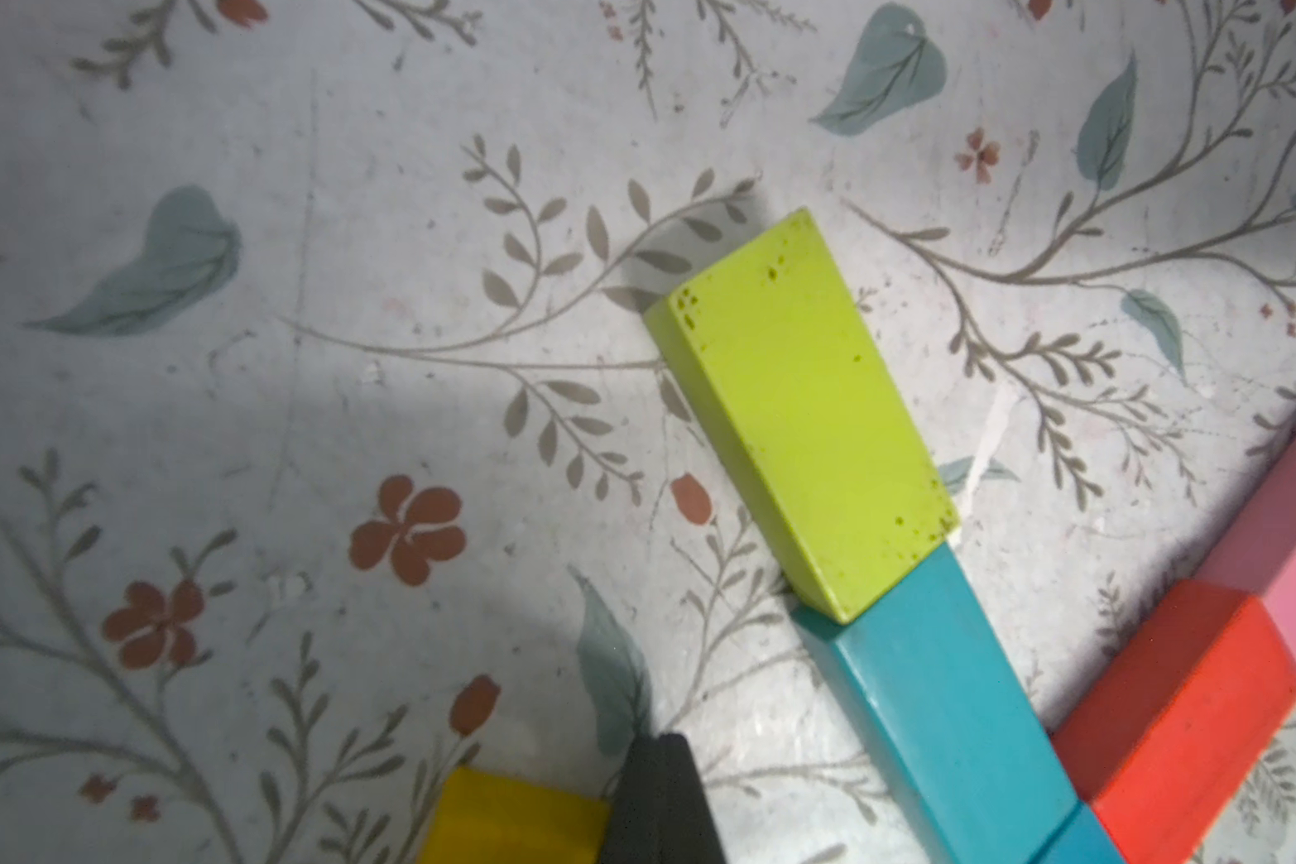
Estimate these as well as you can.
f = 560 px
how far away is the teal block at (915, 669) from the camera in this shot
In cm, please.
Maybe 9.8 cm.
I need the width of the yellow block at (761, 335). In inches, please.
1.2 in, roughly.
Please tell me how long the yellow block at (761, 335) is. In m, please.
Roughly 0.059 m at its longest.
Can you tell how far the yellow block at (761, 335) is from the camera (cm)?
8.9 cm, roughly.
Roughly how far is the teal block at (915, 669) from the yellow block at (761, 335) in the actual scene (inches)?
Just about 2.4 in.
